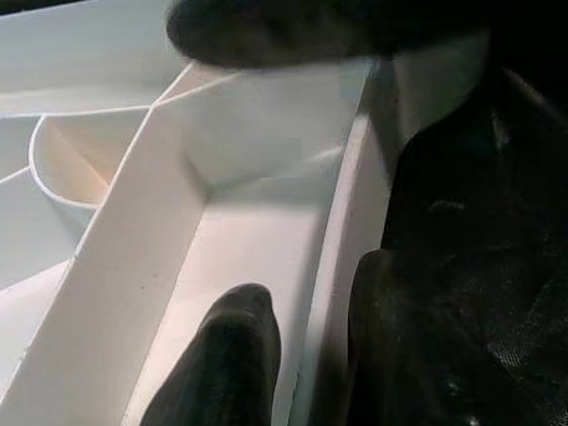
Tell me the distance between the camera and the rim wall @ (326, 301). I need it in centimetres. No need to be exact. Roughly 9 cm.
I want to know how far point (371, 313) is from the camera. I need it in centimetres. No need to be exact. Roughly 8 cm.
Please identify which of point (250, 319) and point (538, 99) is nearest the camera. Point (250, 319).
